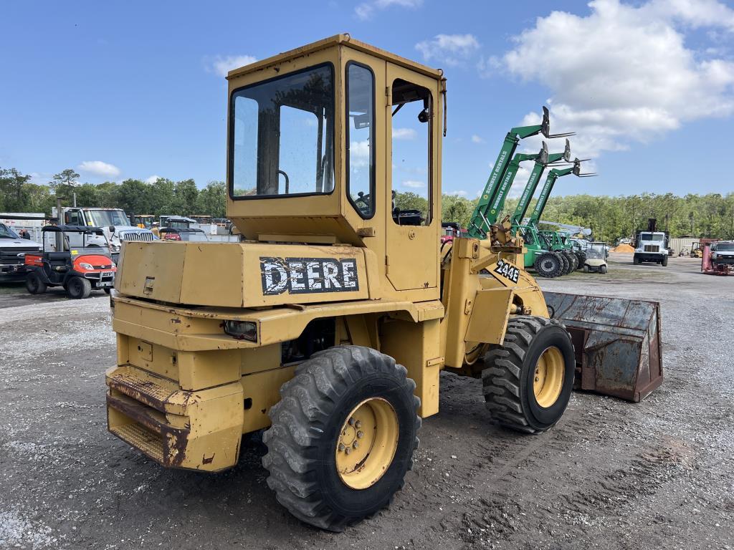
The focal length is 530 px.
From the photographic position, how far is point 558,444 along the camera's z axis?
15.0ft

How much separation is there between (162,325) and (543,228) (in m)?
31.1

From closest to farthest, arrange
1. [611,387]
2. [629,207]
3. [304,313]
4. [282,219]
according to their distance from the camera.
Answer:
1. [304,313]
2. [282,219]
3. [611,387]
4. [629,207]

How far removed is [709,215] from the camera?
7338cm

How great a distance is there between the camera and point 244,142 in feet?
13.0

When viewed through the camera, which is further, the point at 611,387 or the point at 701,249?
the point at 701,249

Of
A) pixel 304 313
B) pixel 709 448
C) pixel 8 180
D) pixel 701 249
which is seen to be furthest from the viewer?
pixel 8 180

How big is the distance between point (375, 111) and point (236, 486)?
2.78m

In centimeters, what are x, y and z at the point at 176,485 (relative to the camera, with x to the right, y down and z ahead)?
(-135, 150, 374)

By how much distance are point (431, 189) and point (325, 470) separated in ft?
7.12

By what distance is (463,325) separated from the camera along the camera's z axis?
443 centimetres

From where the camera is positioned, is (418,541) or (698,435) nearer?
(418,541)

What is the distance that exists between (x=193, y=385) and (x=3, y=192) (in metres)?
66.8

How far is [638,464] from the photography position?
4.20 metres

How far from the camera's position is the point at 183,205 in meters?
68.0

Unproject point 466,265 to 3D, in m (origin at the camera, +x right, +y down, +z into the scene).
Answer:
(0.84, -0.08, 4.44)

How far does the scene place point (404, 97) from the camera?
4027mm

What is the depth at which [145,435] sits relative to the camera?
334cm

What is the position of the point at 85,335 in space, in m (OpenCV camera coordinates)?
(-4.86, 1.05, 9.09)

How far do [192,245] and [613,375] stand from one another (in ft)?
15.8

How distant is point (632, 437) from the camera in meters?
4.75

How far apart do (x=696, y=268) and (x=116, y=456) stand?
113 ft

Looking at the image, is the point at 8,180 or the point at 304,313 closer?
the point at 304,313
